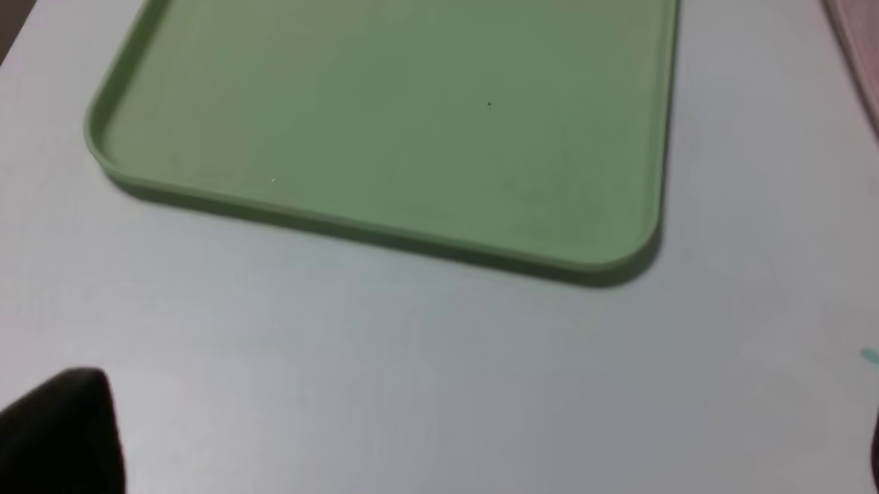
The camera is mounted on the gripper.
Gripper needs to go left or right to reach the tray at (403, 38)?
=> left
